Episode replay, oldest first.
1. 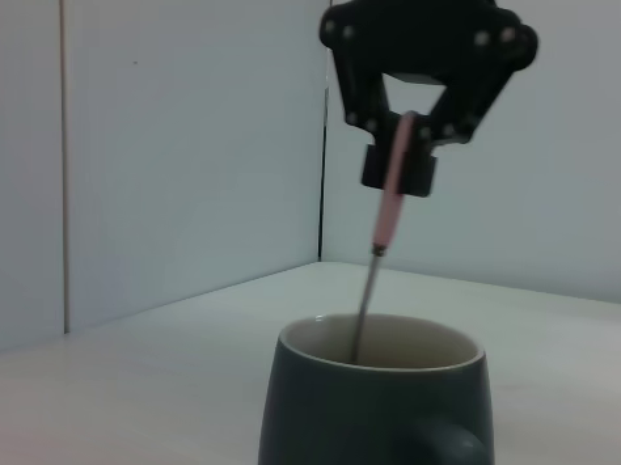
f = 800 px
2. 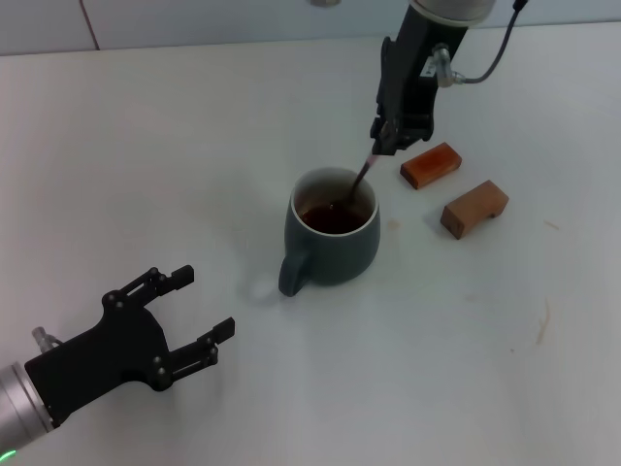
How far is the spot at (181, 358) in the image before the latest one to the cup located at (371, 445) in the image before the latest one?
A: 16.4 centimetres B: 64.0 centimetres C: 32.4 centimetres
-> C: 32.4 centimetres
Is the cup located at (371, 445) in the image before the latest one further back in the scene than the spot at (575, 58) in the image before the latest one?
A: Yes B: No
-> B: No
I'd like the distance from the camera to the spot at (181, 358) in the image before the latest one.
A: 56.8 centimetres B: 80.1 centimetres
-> A: 56.8 centimetres
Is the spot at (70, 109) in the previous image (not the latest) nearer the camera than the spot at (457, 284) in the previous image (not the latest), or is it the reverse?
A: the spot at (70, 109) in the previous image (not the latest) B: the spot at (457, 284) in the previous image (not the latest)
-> A: the spot at (70, 109) in the previous image (not the latest)
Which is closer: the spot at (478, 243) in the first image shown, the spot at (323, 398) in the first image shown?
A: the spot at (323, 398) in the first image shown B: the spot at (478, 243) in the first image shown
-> A: the spot at (323, 398) in the first image shown
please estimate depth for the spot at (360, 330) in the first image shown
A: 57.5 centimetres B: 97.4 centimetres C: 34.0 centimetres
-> C: 34.0 centimetres
